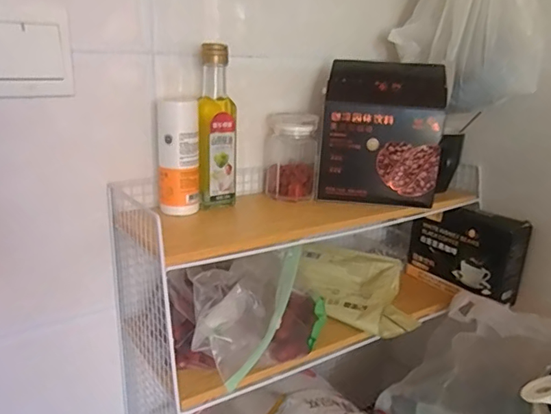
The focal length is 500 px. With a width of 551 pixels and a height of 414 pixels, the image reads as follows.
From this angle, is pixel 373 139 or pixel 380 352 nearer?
pixel 373 139

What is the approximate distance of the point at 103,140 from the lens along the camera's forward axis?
55.3cm

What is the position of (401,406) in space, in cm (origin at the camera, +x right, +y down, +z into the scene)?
(17.0, 26.9, 67.4)

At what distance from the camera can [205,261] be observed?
48.4cm

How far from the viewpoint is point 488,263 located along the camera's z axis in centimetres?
66.2

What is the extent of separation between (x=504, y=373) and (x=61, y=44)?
0.627 metres

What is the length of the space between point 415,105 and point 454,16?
0.127 m

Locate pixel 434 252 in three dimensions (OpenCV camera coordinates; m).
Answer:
(0.230, 0.066, 0.725)

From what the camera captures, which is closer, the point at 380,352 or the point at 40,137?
the point at 40,137

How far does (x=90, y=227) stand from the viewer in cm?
56.6

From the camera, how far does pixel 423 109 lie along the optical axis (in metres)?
0.611

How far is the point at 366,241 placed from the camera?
33.14 inches

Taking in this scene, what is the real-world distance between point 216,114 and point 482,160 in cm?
41.8

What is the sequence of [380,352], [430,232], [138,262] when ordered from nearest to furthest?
[138,262] < [430,232] < [380,352]

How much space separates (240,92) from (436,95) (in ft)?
0.805

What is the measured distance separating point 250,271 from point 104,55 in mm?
279

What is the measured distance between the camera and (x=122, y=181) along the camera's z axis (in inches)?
22.74

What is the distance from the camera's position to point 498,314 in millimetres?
632

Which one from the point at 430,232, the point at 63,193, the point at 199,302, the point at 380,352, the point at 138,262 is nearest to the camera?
the point at 199,302

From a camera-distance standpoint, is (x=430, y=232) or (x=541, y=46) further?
(x=430, y=232)

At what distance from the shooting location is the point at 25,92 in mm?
496

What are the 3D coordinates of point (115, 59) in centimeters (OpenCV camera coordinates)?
(-17.3, -16.0, 54.2)

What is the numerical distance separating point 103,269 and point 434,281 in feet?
1.503
